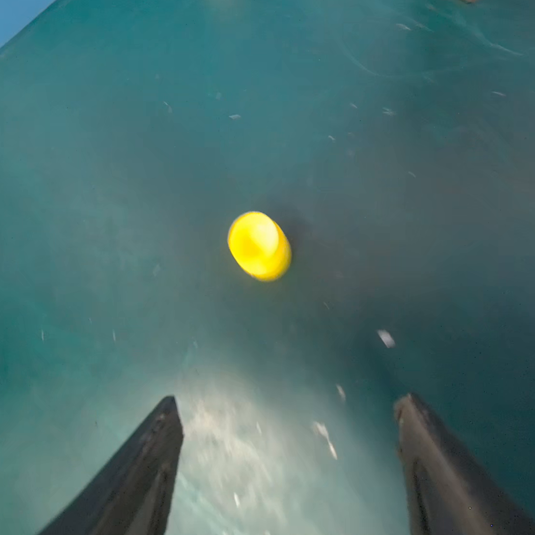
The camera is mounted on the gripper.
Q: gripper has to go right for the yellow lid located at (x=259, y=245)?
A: nope
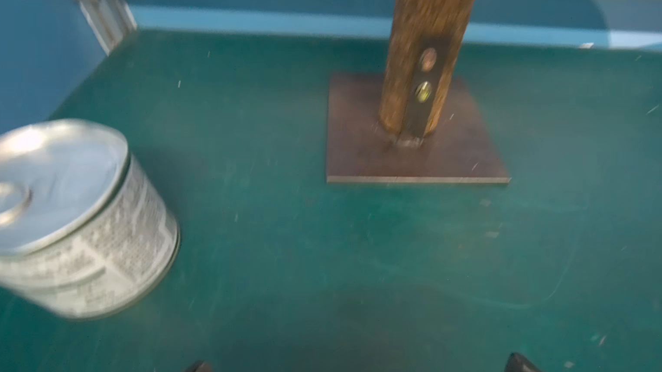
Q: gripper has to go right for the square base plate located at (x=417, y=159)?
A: yep
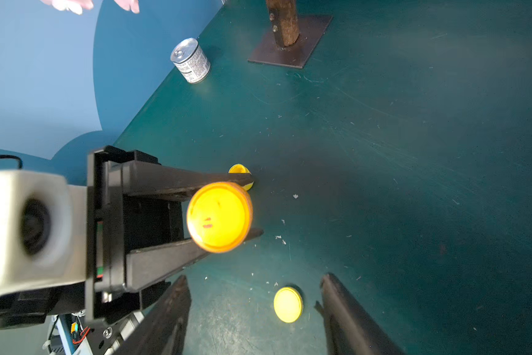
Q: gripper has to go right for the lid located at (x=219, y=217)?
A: nope
